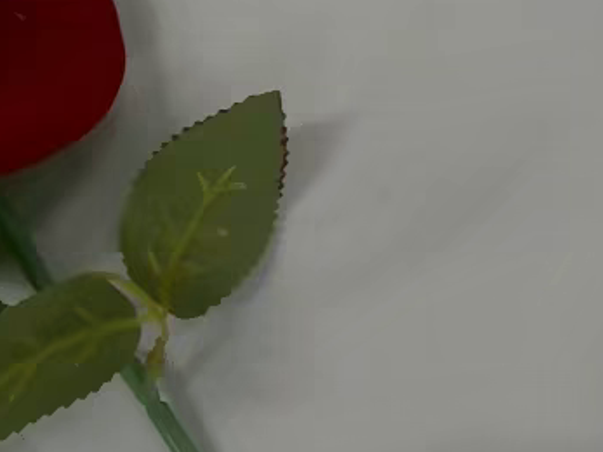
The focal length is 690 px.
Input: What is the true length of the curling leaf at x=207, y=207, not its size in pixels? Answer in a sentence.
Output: The longest measurement of the curling leaf at x=207, y=207 is around 4.8 cm.
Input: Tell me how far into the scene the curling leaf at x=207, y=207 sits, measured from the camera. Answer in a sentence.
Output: In this image, the depth of the curling leaf at x=207, y=207 is roughly 15.0 cm.
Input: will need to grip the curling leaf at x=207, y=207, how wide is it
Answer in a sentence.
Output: The curling leaf at x=207, y=207 is roughly 3.1 cm across.
